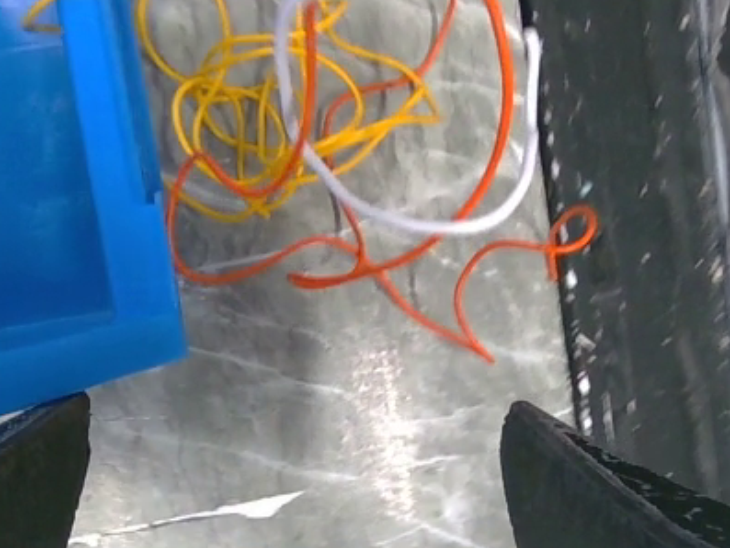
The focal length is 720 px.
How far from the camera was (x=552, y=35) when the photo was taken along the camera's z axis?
25.8 cm

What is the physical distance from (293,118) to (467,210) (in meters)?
0.066

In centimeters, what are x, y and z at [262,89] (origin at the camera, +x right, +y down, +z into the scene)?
(-3.3, -5.9, 23.5)

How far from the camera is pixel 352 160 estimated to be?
0.241 metres

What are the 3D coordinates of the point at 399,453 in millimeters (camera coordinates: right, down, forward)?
(12, 61, 244)

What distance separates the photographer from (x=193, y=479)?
0.746ft

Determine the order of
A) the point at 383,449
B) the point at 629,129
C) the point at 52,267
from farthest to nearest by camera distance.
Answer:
the point at 629,129 → the point at 383,449 → the point at 52,267

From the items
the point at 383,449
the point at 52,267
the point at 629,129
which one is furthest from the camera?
the point at 629,129

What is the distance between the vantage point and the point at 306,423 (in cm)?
23.6

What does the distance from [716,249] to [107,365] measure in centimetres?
21.9

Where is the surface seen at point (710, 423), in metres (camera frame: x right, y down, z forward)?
(0.127, 0.055, 0.268)

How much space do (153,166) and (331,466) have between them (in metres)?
0.115

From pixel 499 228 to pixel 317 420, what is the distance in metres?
0.090

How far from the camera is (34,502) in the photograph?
115 millimetres

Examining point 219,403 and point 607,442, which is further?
point 607,442

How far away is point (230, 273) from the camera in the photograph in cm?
23.2

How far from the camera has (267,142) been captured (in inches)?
9.25

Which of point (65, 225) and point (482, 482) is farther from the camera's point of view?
point (482, 482)

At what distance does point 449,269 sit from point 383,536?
94 millimetres

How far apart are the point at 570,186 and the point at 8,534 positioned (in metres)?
0.211

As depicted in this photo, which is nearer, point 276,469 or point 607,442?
point 276,469

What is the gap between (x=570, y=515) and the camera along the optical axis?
0.350ft

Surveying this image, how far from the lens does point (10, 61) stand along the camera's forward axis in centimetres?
21.6
